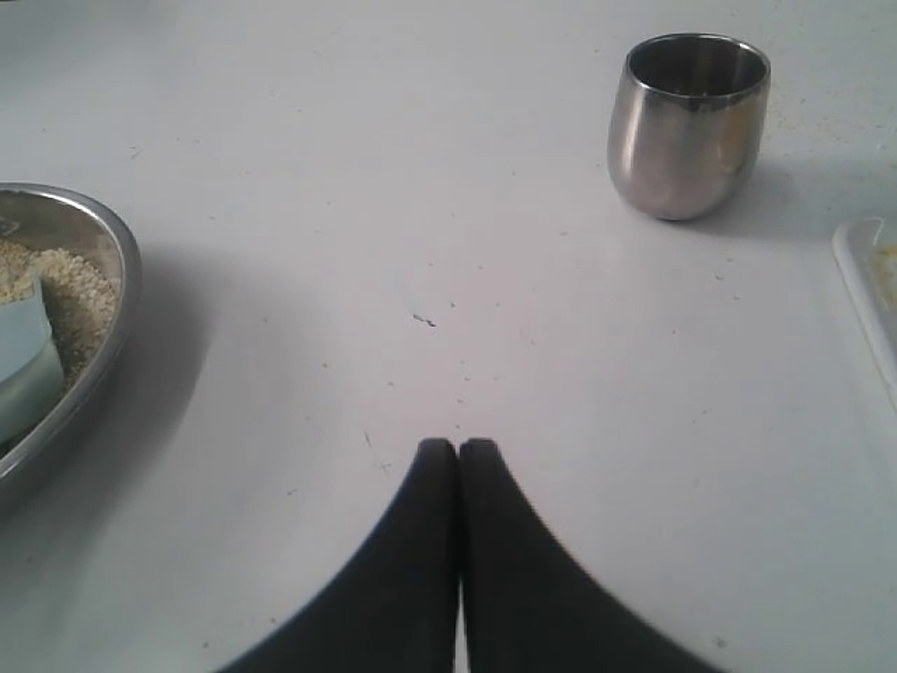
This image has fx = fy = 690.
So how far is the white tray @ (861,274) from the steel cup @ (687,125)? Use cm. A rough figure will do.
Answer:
11 centimeters
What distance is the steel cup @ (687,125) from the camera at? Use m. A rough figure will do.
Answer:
0.31 meters
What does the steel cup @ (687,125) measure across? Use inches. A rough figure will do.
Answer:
3 inches
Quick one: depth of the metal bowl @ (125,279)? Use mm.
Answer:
304 millimeters
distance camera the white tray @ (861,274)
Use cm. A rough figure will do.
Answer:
32 centimeters
